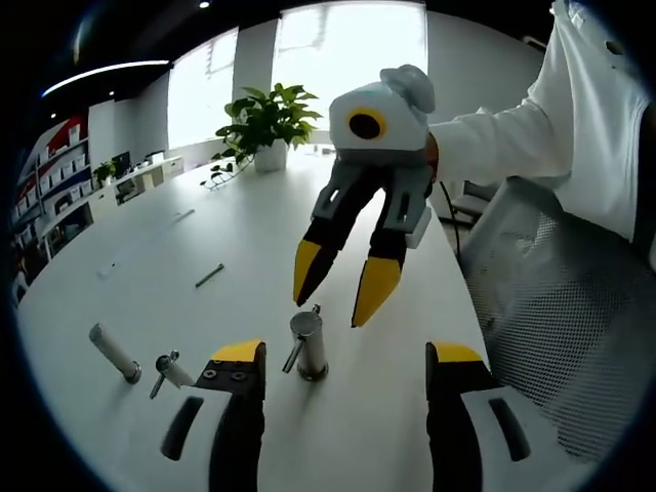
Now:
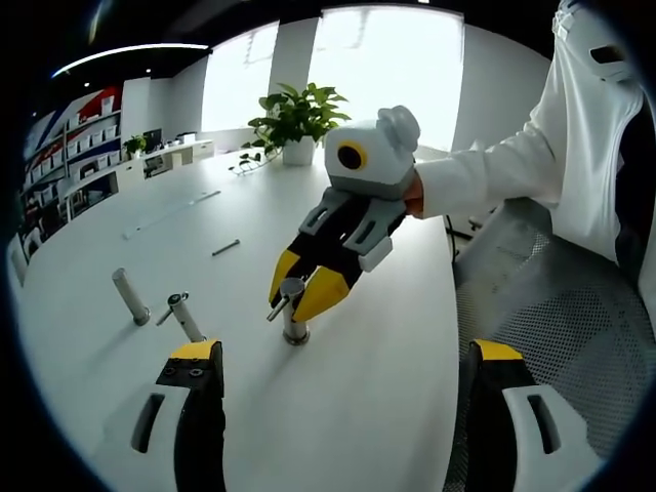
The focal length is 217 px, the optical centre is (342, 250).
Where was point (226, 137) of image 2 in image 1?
[194, 152]
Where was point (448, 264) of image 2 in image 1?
[452, 257]
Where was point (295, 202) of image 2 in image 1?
[276, 211]
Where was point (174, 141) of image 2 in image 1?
[143, 163]
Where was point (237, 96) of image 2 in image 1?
[201, 108]
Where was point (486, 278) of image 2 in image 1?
[494, 267]
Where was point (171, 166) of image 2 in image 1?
[143, 189]
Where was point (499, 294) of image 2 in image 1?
[512, 283]
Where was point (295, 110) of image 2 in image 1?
[264, 113]
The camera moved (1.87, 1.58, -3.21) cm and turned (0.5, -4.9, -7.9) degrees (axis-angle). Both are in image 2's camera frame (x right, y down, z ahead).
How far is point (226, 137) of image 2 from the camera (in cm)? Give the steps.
Same point in image 1: (194, 152)
Lens distortion: too large to triangulate
Depth by eye ≈ 284.2 cm
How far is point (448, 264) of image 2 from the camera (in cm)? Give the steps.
Same point in image 1: (452, 257)
Lens distortion: too large to triangulate
Depth by eye ≈ 32.7 cm
